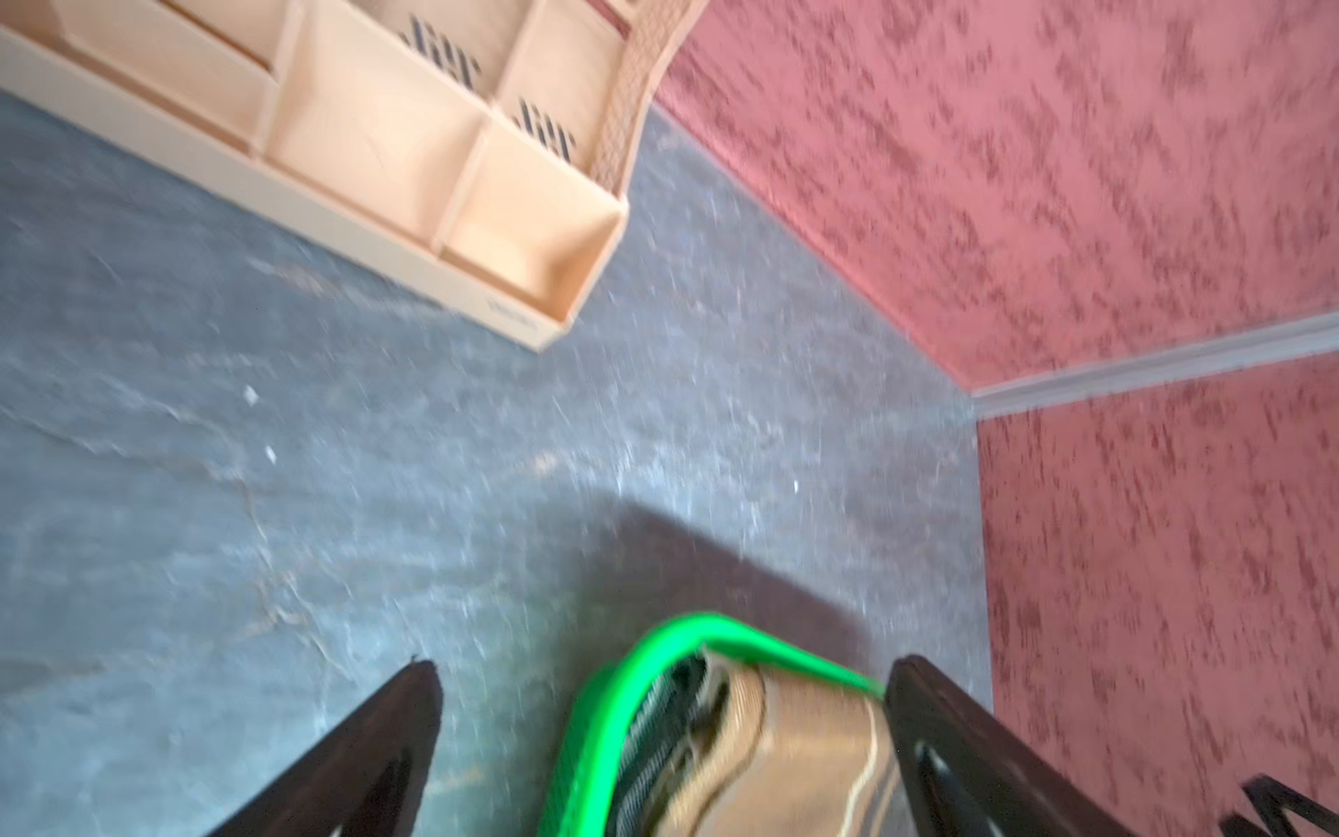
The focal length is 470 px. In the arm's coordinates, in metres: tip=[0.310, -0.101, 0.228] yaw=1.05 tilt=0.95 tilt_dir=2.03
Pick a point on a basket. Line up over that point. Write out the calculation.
Basket: pixel (429, 132)
Going straight down, the gripper lands at: (424, 600)
Error right in the picture ≈ -0.039 m
Error up in the picture ≈ 0.229 m
Picture right, in the arm's axes = (cos(yaw), sin(yaw)) = (cos(1.05), sin(1.05)) = (0.498, 0.867)
Picture up, in the arm's axes = (-sin(yaw), cos(yaw)) = (-0.867, 0.498)
Move = error right × picture right + error up × picture up = -0.039 × (0.498, 0.867) + 0.229 × (-0.867, 0.498) = (-0.218, 0.080) m
Goal = tip + move = (0.310, -0.101) + (-0.218, 0.080) = (0.092, -0.021) m
Length of the move = √((-0.218)² + 0.080²) = 0.232 m
Lined up before moving (within 0.02 m)? 0.232 ≥ 0.02, so no
